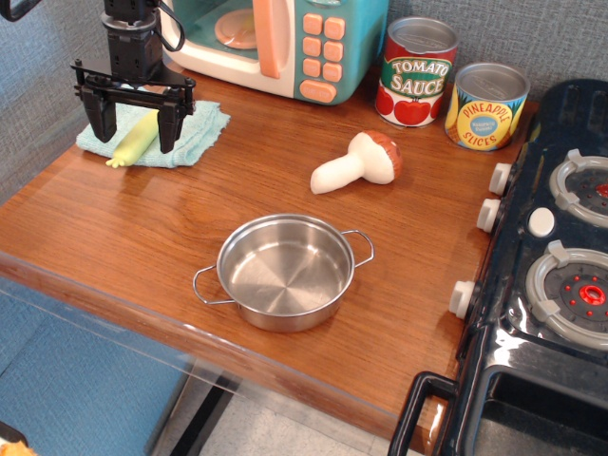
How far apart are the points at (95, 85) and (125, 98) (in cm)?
2.6
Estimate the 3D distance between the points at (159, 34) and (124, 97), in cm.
5.9
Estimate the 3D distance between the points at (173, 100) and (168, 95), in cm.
0.6
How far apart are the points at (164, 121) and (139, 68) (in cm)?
4.7
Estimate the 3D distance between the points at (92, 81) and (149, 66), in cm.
5.2
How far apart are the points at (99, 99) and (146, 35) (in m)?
0.07
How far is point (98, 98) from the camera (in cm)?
47.9
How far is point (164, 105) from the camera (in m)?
0.47
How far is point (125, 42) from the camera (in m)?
0.45
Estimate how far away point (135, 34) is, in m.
0.44
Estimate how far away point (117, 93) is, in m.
0.48
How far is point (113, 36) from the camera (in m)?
0.45
